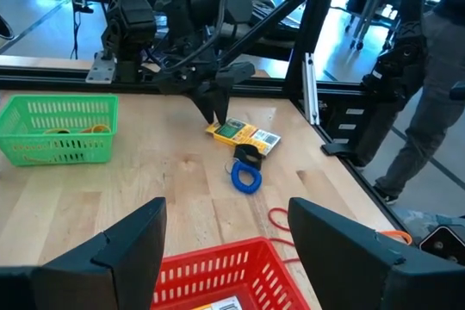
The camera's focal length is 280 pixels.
### How far is the green basket near [34, 114] in front of your fingers, counting only the gripper's forward direction? No need to be exact. Say it as you would aloud.
thirty-three centimetres

### For alignment with the red basket near [238, 269], is a left correction of the hand required? (yes/no)
no

### The red basket near [238, 269]: how far in front of the fingers, along the direction the hand points? No need to be exact. Say it as you would aloud.
eleven centimetres

### Does the green basket near [34, 114] sit on the left-hand side of the gripper in this picture? (yes/no)
yes

